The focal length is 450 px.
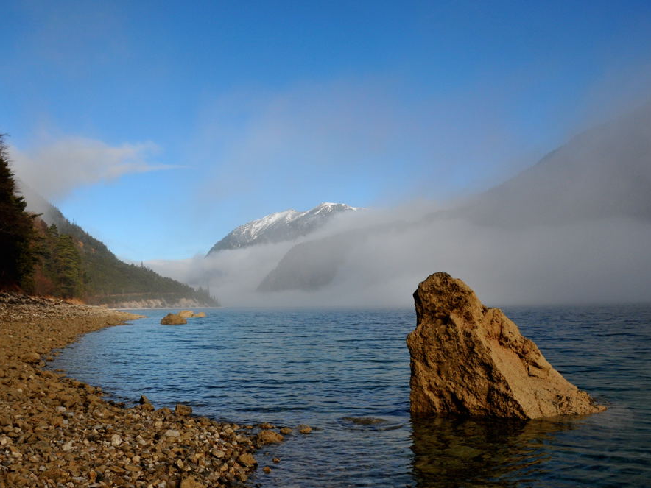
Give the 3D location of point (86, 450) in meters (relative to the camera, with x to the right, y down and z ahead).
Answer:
(-5.22, 4.51, 9.83)

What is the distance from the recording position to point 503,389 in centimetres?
1421

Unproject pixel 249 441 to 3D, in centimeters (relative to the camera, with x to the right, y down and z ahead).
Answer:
(-211, 550, 1243)

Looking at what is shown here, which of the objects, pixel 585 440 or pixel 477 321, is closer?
pixel 585 440

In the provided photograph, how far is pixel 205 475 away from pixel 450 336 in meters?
9.15

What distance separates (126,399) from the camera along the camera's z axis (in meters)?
17.9

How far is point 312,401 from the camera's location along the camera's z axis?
18.1m

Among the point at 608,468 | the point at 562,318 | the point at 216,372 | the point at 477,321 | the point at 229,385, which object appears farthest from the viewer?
the point at 562,318

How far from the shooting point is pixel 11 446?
9.14 metres

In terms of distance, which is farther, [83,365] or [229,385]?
[83,365]

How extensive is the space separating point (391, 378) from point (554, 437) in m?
11.3

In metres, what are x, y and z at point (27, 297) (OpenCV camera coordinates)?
(-40.33, 7.32, 61.10)

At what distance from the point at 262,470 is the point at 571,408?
10406 millimetres

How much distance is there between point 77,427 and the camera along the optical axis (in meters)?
11.5

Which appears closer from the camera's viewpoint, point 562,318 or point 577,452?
point 577,452

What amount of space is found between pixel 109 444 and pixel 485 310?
1282 centimetres

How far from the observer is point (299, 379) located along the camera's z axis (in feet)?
76.3

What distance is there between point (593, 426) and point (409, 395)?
7.18 meters

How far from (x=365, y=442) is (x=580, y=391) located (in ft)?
27.0

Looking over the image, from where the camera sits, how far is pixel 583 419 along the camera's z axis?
45.9 feet

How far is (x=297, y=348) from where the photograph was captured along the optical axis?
3899 cm

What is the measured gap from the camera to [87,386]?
733 inches

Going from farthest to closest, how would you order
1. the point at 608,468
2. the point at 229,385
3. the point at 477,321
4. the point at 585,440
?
the point at 229,385
the point at 477,321
the point at 585,440
the point at 608,468
